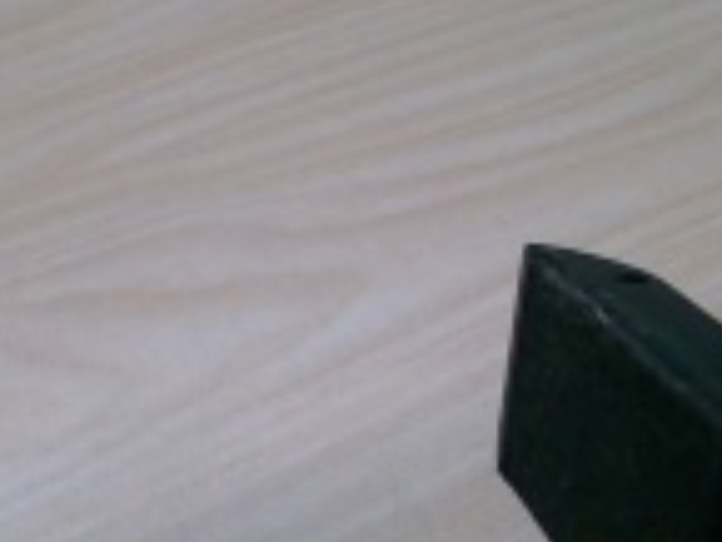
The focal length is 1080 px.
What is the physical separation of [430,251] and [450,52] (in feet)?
0.240

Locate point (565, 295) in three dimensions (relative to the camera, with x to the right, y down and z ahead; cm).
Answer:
(1.9, 0.3, 10.9)

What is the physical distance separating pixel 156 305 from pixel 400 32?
0.383ft

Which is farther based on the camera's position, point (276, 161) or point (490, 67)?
point (490, 67)

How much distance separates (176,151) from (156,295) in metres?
0.045

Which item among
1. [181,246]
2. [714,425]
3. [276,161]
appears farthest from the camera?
[276,161]

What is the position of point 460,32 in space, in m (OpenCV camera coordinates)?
(0.025, -0.064, 0.305)

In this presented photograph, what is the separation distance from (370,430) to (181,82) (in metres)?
0.108

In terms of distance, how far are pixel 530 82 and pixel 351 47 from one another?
4.7cm

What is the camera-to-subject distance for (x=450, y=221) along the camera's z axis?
0.258 metres

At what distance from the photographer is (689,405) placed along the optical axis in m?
0.088

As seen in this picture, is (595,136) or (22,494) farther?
(595,136)

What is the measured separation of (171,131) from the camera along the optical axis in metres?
0.260

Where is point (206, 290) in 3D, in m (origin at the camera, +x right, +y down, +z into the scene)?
(-0.034, 0.004, 0.230)

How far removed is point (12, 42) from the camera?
27.0 centimetres

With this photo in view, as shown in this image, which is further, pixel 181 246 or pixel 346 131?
pixel 346 131

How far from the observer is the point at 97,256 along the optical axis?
0.231 meters

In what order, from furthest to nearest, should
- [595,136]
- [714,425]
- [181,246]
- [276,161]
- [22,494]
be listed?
[595,136] > [276,161] > [181,246] > [22,494] > [714,425]

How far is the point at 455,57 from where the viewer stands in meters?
0.299

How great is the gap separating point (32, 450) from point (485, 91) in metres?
0.154

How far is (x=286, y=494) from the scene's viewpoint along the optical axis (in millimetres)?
202

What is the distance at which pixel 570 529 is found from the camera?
0.353 ft

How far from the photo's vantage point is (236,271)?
0.772 ft
